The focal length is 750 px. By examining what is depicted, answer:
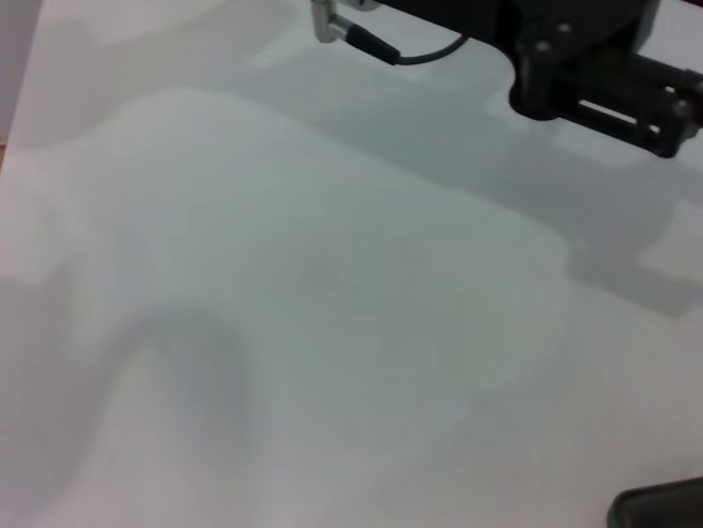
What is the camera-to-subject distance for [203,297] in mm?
379

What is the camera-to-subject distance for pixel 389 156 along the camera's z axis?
16.95 inches

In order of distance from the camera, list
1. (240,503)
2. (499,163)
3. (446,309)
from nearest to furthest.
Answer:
(240,503) → (446,309) → (499,163)

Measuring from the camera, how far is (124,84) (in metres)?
0.485

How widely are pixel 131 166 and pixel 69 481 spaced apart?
0.191m

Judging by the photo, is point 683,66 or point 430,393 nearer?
point 430,393

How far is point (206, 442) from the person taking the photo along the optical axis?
1.078 ft

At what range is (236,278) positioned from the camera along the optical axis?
0.384 meters

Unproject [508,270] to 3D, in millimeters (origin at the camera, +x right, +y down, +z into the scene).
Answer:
(79, 3, 376)

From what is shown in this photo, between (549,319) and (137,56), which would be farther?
(137,56)

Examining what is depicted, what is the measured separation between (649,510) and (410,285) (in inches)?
5.82

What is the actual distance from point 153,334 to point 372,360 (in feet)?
0.355

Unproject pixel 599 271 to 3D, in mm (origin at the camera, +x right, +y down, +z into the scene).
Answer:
(124, 4, 372)

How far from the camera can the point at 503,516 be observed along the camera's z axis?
0.984 feet

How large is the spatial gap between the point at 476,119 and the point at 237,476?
0.817 feet

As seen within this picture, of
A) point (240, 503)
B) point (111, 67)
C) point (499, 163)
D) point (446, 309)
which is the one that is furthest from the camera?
point (111, 67)

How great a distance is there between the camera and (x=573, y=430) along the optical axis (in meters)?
0.321

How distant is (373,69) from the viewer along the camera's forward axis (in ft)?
1.567

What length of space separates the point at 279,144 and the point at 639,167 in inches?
8.03

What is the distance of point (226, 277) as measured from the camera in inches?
15.17

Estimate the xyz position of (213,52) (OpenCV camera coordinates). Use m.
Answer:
(-0.091, -0.139, 0.499)

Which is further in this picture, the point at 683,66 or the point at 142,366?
the point at 683,66

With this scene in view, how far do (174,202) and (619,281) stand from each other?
240mm
